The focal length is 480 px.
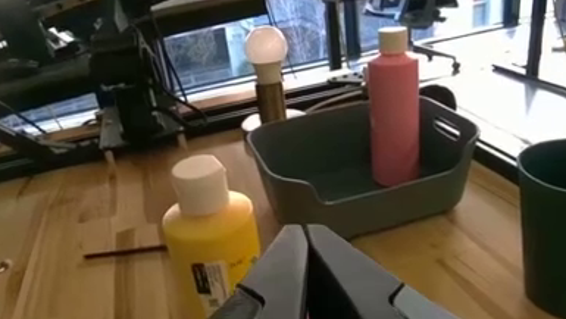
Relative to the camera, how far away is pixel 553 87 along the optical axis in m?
2.953

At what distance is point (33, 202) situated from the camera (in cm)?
59.0

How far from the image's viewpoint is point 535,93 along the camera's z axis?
2925 millimetres

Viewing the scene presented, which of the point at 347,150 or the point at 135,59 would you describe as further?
the point at 135,59

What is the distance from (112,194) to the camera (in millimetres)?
582

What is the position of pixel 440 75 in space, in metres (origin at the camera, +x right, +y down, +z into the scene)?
(1.110, -0.594, 3.402)

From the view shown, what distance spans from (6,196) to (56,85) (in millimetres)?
396

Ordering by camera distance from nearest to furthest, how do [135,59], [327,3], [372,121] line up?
[372,121]
[135,59]
[327,3]

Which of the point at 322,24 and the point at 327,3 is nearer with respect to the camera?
the point at 327,3

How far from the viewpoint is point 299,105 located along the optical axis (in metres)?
0.759

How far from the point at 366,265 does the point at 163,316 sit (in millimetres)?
336

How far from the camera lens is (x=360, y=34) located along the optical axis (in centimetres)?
349.5

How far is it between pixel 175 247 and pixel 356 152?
337 mm

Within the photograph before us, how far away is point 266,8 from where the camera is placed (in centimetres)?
117.9

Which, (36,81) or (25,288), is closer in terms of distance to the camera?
(25,288)

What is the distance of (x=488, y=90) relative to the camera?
9.992 ft

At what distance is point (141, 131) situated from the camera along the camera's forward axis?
2.270ft

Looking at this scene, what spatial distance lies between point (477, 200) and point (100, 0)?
1.321 feet

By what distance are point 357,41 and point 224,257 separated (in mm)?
3444

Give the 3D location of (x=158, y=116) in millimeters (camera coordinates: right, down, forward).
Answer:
(-187, -64, 706)

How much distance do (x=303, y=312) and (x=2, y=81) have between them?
103.0 centimetres

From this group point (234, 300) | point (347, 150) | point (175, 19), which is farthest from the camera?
point (175, 19)

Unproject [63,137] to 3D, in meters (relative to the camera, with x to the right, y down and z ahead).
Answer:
(-0.357, -0.036, 0.761)
